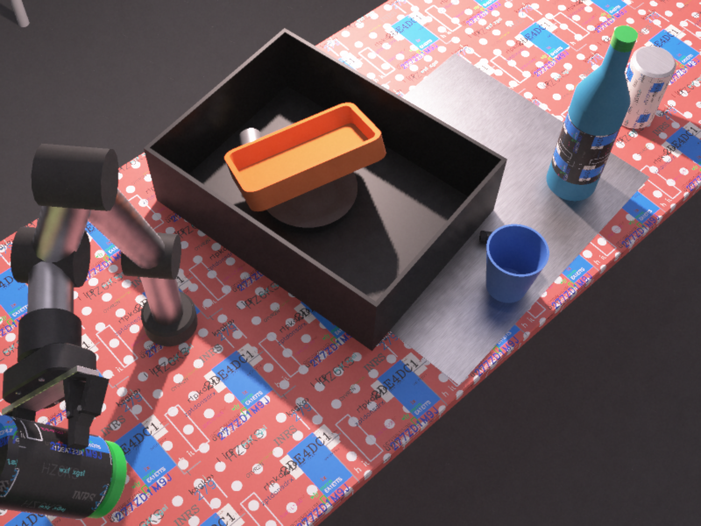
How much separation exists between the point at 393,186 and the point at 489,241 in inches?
8.45

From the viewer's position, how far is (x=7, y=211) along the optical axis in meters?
2.165

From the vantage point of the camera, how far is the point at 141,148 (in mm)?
2276

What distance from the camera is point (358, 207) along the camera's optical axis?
4.510 feet

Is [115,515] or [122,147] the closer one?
[115,515]

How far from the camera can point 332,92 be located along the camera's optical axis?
4.694 feet

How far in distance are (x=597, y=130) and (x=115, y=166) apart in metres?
0.701

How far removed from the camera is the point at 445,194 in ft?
4.567

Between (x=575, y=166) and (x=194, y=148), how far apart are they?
554 mm

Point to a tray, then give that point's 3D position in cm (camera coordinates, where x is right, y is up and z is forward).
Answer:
(303, 152), at (-6.8, 15.8, 134.0)

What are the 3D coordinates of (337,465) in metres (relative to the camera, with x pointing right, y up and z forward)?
(-0.016, -0.254, 1.165)

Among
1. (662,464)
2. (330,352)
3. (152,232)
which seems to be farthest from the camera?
(662,464)

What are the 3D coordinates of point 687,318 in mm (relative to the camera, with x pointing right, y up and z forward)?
(747, -123, 2061)

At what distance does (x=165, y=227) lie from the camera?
1.350 metres

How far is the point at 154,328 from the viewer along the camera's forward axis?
1.222 meters

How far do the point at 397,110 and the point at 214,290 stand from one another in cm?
37.2

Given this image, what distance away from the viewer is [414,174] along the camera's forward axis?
4.626 feet

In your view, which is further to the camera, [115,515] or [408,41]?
[408,41]

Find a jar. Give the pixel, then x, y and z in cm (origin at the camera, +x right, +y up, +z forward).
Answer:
[57,472], at (-24.0, -17.1, 76.2)
